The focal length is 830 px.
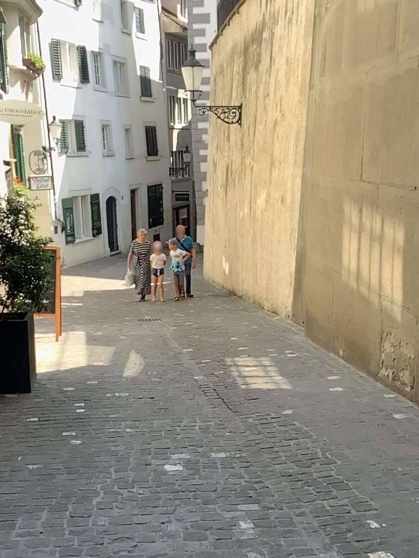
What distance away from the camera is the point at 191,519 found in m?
3.87

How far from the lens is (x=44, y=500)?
4116 mm

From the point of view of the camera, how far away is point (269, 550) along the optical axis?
352 centimetres

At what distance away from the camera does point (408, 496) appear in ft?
13.5

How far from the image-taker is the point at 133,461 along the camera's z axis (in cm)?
475
